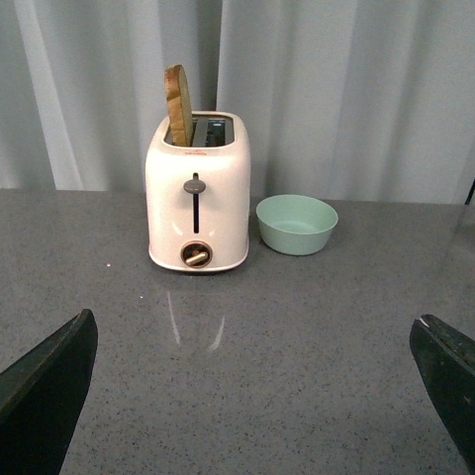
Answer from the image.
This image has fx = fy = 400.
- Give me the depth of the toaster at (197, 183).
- About 433 mm
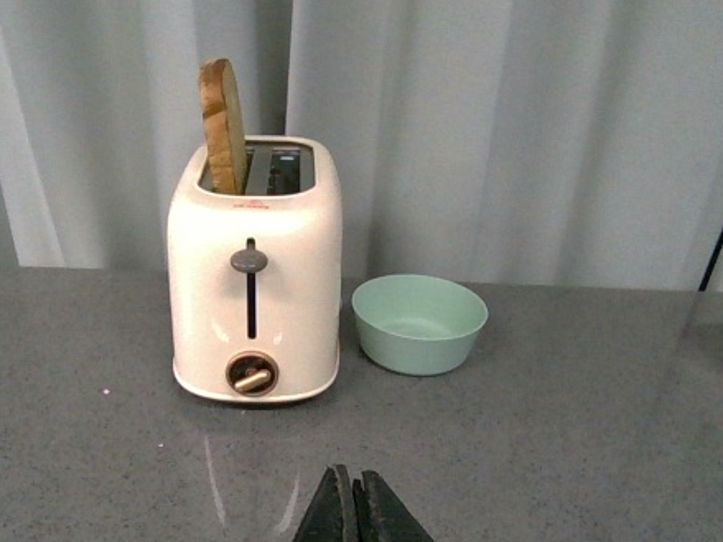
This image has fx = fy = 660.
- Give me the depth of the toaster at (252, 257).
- About 428 mm
